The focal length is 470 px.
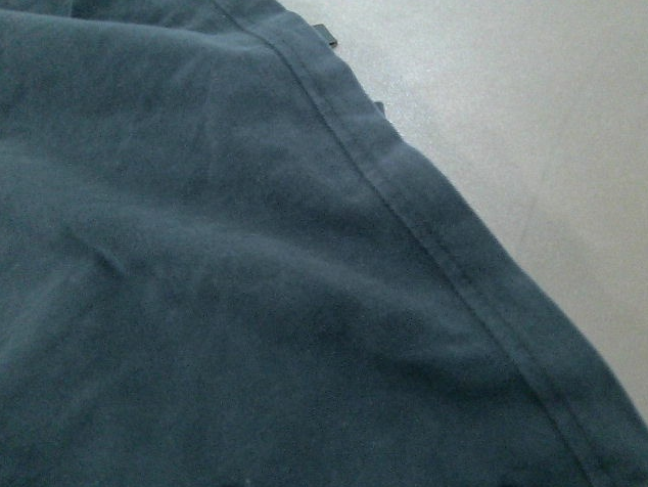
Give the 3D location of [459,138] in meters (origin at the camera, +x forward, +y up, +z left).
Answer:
(0.205, 0.045, -0.059)

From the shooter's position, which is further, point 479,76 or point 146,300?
point 479,76

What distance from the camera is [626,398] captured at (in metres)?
0.137

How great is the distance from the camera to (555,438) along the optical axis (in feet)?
0.451

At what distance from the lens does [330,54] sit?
20.7 centimetres

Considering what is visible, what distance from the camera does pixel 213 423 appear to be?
164 millimetres

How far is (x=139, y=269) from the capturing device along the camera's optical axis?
0.614 ft

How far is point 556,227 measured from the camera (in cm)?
18.2

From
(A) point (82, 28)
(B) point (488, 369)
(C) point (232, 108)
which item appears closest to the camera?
(B) point (488, 369)

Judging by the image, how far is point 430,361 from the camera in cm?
15.1

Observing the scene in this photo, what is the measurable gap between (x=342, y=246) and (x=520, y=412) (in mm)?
78

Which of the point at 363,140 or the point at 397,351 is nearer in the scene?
the point at 397,351

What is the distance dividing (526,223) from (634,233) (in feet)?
0.123

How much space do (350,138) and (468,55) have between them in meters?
0.080

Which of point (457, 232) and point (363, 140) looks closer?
point (457, 232)

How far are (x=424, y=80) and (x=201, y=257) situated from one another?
0.130m

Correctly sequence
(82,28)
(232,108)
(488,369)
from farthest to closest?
1. (82,28)
2. (232,108)
3. (488,369)

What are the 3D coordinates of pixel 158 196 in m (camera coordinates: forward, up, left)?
(0.199, 0.020, 0.069)

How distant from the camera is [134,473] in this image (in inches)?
6.33

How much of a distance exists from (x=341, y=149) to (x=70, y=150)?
13.1 centimetres

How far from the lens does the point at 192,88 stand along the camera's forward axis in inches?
8.16

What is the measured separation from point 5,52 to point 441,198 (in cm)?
22.7

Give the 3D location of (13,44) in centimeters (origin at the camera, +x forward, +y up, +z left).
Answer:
(23.4, 9.9, 15.4)
